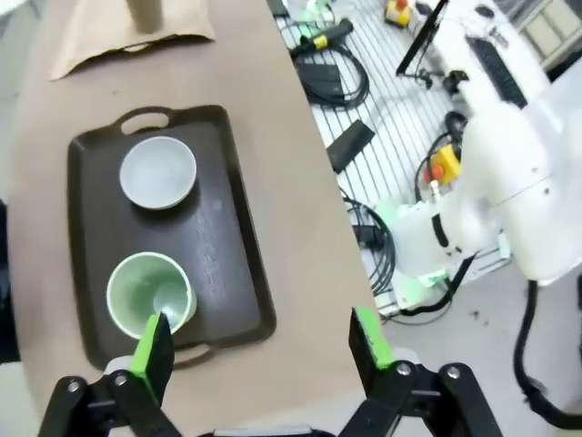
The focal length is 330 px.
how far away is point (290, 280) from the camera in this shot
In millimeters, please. I'd say 497 mm.
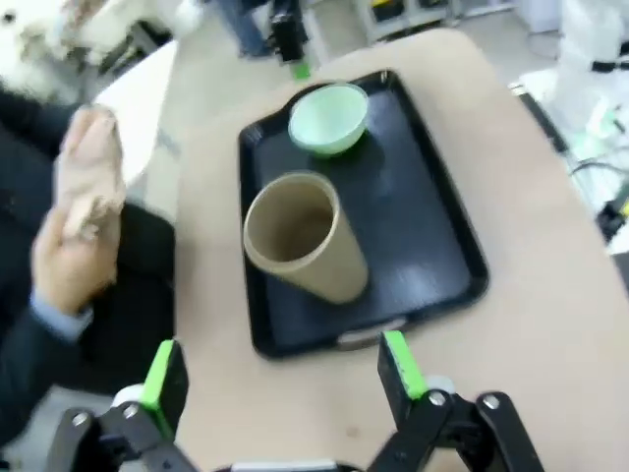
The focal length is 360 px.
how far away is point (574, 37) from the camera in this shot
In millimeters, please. I'd say 377 mm.
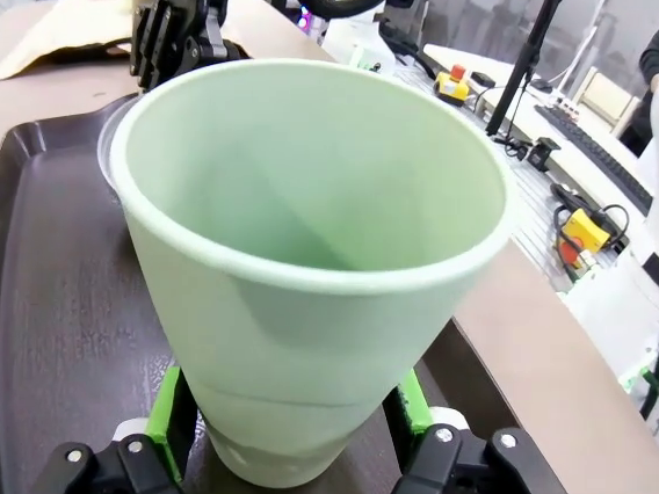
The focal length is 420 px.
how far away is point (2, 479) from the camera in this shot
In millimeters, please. I'd say 136 mm.
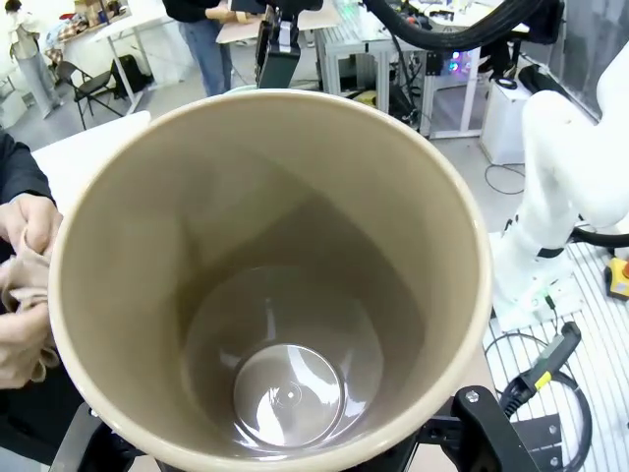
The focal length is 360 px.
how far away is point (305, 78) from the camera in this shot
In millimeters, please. I'd say 2852 mm.
